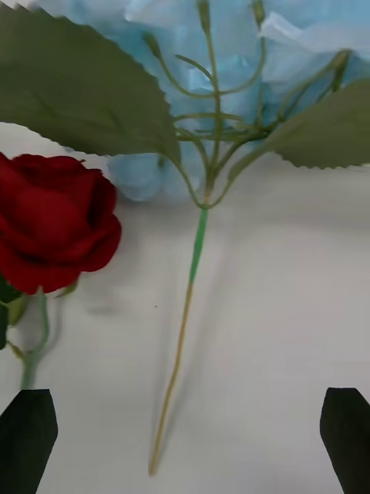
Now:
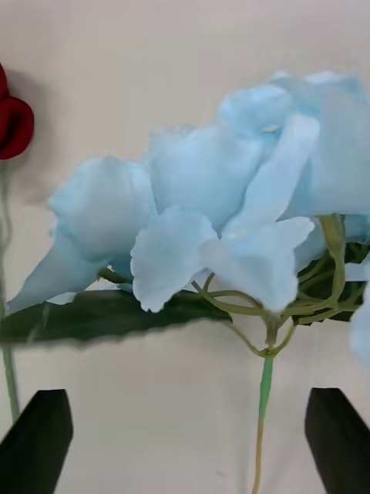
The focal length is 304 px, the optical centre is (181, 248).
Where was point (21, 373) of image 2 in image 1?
out of view
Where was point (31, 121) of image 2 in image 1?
[119, 236]
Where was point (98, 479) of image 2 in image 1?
out of view
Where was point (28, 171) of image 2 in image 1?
[99, 280]
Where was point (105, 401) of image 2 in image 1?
out of view
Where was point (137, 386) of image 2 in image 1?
out of view
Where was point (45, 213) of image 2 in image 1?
[109, 327]
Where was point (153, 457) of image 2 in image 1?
out of view
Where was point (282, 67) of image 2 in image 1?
out of view
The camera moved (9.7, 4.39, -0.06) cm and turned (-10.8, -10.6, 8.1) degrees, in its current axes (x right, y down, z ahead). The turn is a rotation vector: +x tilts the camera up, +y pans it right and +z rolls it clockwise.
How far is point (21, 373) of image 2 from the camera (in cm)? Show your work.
Same point in image 1: out of view, so can't triangulate
Depth by eye ≈ 27.0 cm
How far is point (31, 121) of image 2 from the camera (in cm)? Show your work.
Same point in image 1: (119, 236)
Lens distortion: small
Without the rotation = (119, 236) rotated by (10.8, 10.6, -8.1) degrees = (170, 183)
Disparity in x = 170 - 31 = 139 px
Pixels from centre = 170 - 181 = -11 px
Depth = (focal length · move right - pixels from centre · move ahead) / disparity = (304 · 9.7 - (-11) · (-0.06)) / 139 = (2948.8 - 0.66) / 139 = 2948.14 / 139 = 21.2 cm
